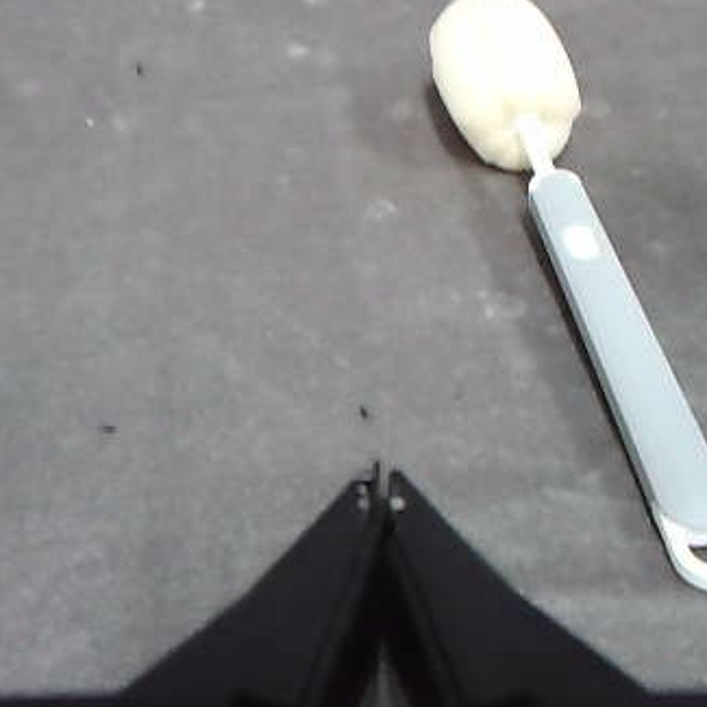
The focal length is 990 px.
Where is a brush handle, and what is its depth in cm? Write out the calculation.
Position in the image: (679, 477)
Edges: (605, 395), (669, 367)
Size in pixels = √((669 - 605)² + (395 - 367)²) = 70 px
Actual size ≈ 1.9 cm
Depth = focal length × actual size / size in pixels = 990 × 1.9 / 70 = 26.9 cm
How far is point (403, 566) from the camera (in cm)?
10.1
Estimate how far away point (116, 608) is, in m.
0.23
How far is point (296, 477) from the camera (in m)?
0.26
